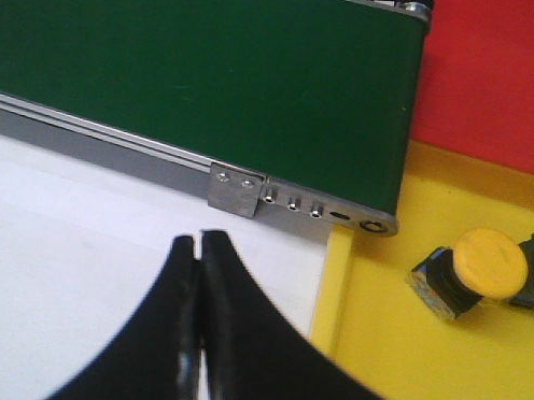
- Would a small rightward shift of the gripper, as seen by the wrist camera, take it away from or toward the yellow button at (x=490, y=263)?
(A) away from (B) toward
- B
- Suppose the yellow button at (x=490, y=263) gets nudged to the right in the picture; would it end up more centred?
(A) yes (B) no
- B
